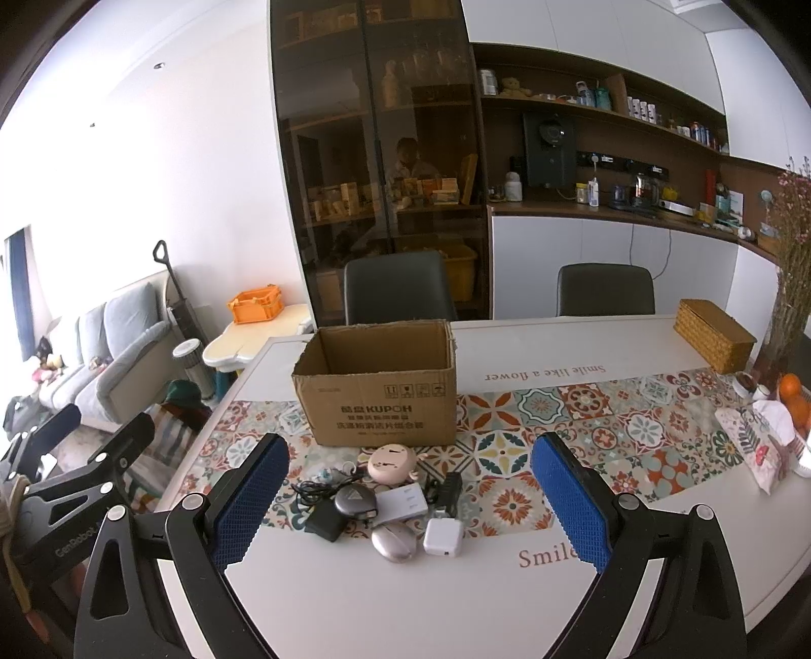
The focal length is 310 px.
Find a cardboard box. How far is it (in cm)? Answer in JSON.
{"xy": [370, 385], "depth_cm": 42.0}
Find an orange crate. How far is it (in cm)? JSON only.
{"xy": [257, 305], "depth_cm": 158.3}
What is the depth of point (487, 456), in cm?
45.5
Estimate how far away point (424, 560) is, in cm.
32.3
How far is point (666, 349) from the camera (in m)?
0.621
